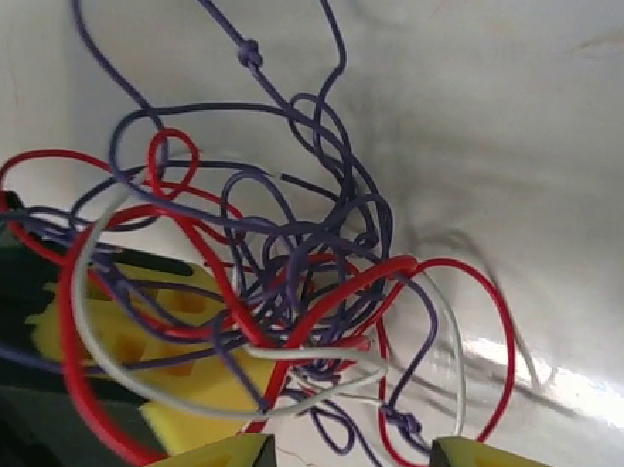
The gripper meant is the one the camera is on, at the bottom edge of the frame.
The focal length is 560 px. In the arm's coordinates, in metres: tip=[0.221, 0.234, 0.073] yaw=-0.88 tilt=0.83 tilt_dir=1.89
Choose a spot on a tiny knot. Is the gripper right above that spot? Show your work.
Tiny knot: pixel (252, 50)
Going straight down, the gripper lands at: (530, 367)
Offset right in the picture ~ -0.106 m
Offset up in the picture ~ 0.087 m
Picture right, in the arm's axes = (cos(yaw), sin(yaw)) = (cos(-0.88), sin(-0.88)) = (0.637, -0.771)
Picture up, in the arm's axes = (-sin(yaw), cos(yaw)) = (0.771, 0.637)
Move = offset right * picture right + offset up * picture up = -0.106 * (0.637, -0.771) + 0.087 * (0.771, 0.637) = (0.000, 0.137) m
Goal = tip + move = (0.221, 0.234) + (0.000, 0.137) = (0.221, 0.371) m
Distance to move = sqrt(0.000**2 + 0.137**2) = 0.137 m
Lined up (within 0.02 m)? 0.137 >= 0.02, so no
